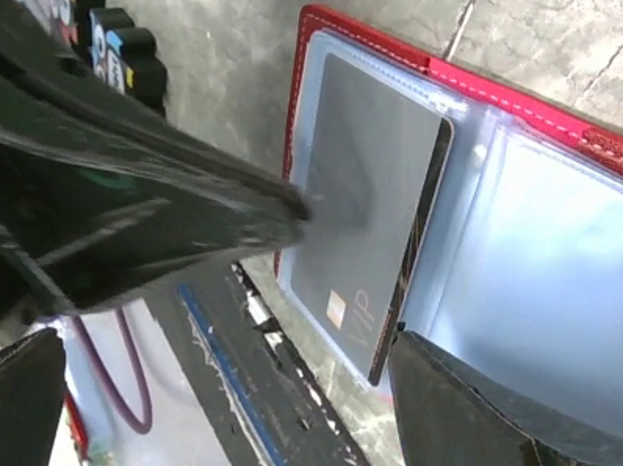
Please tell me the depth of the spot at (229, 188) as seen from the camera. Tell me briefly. The depth is 6.5 inches.
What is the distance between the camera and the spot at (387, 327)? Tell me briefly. I'd say 7.0 inches.
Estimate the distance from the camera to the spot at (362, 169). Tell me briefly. 6.9 inches, roughly.
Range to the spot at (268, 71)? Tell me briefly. That's 8.9 inches.
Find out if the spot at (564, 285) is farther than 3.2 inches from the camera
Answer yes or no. Yes
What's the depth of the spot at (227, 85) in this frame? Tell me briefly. Its depth is about 10.0 inches.
